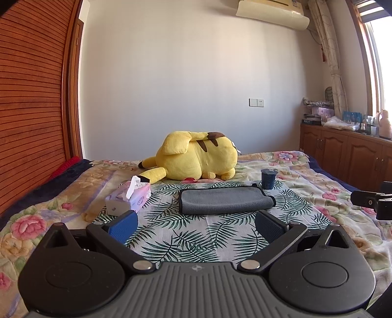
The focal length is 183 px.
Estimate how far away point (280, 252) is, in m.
0.067
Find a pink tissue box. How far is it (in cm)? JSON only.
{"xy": [132, 199], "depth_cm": 47.2}
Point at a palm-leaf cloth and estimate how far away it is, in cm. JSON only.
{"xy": [186, 235], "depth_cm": 40.8}
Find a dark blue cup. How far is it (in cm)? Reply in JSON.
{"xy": [268, 178], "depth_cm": 64.9}
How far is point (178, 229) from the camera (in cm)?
43.2
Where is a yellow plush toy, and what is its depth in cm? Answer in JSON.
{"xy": [196, 158], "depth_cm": 81.5}
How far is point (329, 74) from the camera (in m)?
1.525
